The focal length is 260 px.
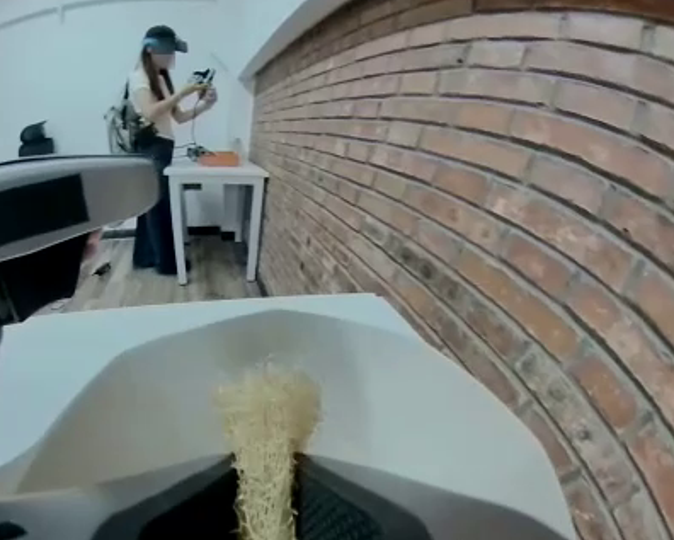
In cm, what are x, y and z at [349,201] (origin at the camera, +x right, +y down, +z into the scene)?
(4.0, -20.1, 79.0)

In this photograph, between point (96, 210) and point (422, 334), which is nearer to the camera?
point (96, 210)

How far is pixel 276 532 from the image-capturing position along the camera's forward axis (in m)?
0.06

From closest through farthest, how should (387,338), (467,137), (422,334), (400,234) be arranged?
1. (387,338)
2. (467,137)
3. (422,334)
4. (400,234)

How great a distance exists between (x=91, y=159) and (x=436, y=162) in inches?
21.85

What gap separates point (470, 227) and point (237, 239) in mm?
2346

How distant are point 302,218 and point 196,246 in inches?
62.14

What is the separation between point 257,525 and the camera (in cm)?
6.3

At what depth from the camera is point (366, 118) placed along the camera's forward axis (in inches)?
27.62

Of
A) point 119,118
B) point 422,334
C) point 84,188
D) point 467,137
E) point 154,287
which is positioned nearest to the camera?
point 84,188

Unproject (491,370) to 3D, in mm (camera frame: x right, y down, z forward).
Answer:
(261, 150, 393)

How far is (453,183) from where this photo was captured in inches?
18.99

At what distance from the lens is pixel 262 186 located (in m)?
1.57

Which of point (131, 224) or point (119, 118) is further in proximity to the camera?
point (131, 224)

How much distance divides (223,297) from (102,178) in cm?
167.5

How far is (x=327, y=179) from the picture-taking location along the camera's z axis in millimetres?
904

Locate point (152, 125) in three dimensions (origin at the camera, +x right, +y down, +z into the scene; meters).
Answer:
(-0.958, -0.879, 1.166)

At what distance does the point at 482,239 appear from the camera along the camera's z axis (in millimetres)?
433

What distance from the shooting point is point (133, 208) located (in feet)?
0.29

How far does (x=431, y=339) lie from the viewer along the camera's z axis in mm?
513

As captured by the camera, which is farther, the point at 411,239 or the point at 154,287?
the point at 154,287

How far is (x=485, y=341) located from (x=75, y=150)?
2.76 meters
